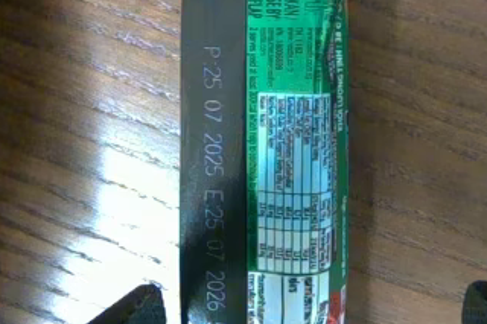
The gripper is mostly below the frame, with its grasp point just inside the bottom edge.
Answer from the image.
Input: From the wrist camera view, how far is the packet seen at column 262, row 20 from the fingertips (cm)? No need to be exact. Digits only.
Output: 6
